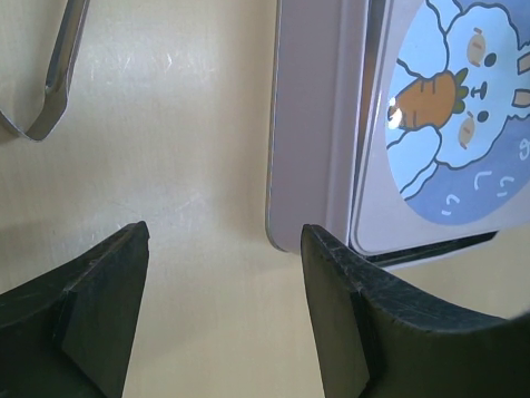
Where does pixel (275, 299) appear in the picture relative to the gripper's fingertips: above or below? Below
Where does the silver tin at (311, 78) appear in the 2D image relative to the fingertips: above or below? Above
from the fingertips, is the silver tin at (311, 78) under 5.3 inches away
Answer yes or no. Yes
